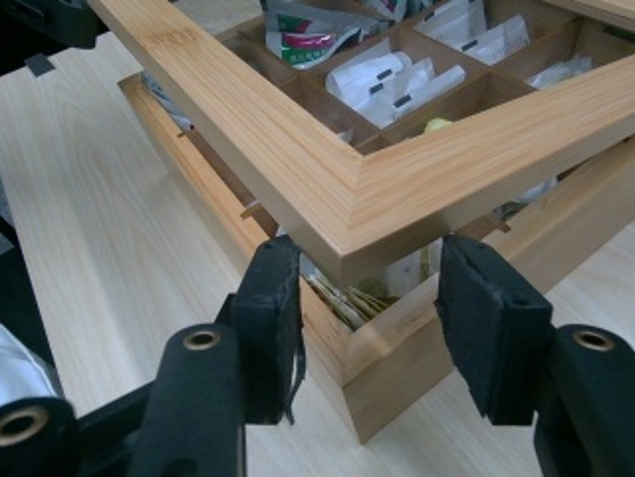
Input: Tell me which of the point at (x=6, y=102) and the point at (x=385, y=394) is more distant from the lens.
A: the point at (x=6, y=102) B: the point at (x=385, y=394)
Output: A
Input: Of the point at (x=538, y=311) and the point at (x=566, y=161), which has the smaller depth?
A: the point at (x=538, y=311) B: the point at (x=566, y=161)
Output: A
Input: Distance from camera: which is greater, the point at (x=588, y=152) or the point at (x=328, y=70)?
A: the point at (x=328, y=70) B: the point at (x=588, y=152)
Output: A
